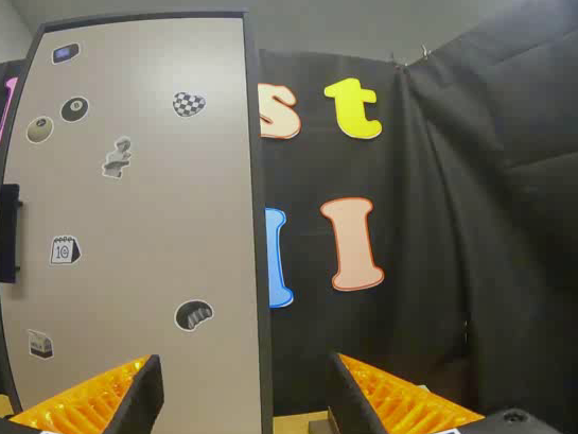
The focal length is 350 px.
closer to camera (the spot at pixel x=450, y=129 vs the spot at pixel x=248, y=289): the spot at pixel x=248, y=289
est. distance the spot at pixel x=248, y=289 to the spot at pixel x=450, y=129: 84.2 cm
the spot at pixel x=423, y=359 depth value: 87.2 cm
